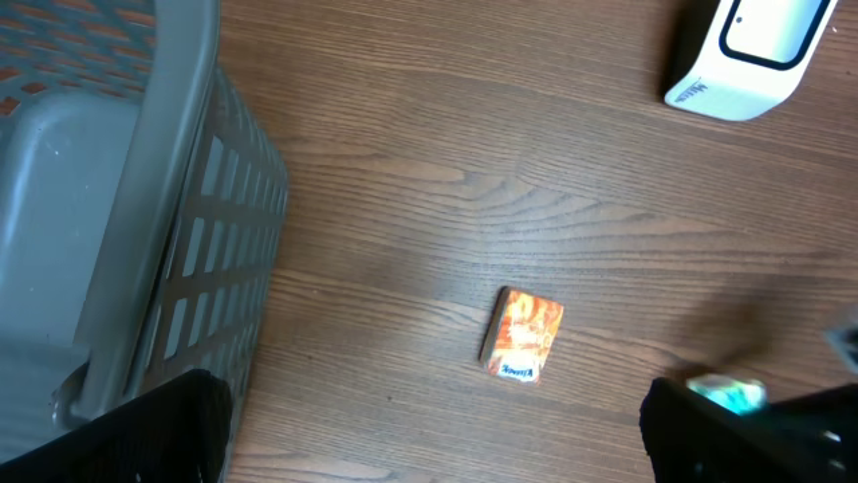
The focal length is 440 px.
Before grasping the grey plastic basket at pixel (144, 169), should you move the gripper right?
no
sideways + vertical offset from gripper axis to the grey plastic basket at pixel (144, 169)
left by 76 millimetres, up by 39 millimetres
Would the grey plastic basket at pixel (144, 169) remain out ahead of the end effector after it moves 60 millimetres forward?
no
